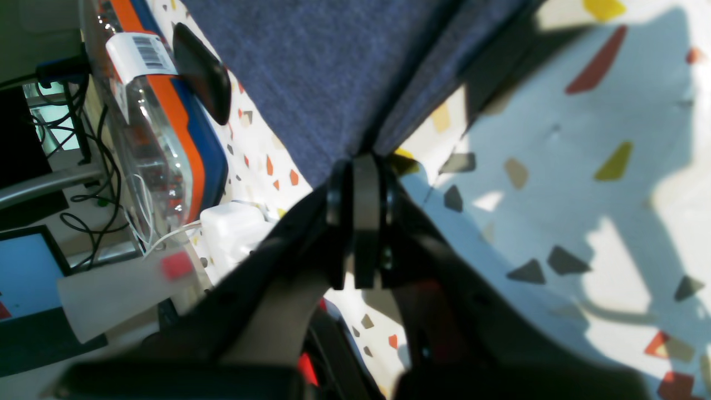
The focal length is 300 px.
The point at column 299, row 215 sits deeper in the scene than the point at column 609, row 116, by 26 mm.
The point at column 228, row 311 has a depth from the camera of 59 mm.
The distance from the camera to the point at column 601, row 118 is 65 mm.
